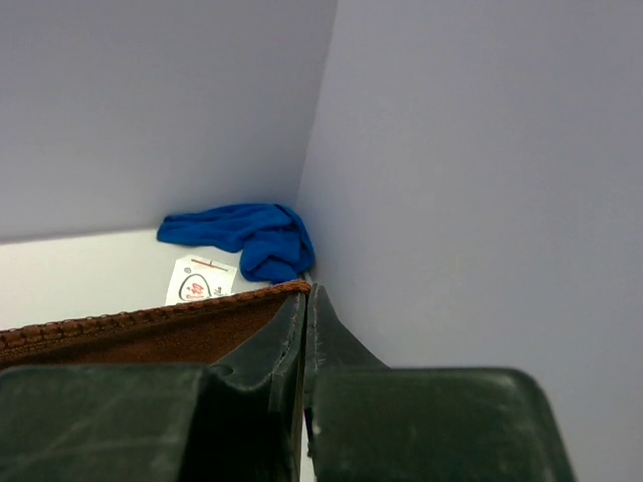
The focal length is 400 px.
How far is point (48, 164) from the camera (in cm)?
59.4
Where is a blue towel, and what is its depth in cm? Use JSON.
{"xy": [271, 235], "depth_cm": 74.3}
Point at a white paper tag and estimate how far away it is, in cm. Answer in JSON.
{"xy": [199, 278], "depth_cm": 68.7}
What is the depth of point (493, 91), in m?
0.372
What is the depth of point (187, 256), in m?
0.718
